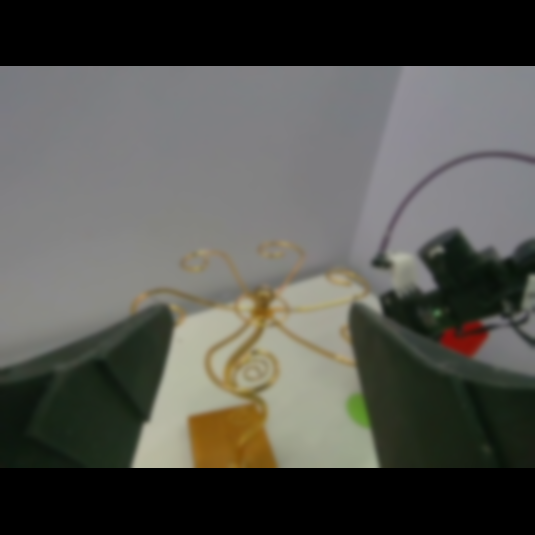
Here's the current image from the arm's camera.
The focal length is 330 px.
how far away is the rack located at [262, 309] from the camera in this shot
About 13.3 inches from the camera.
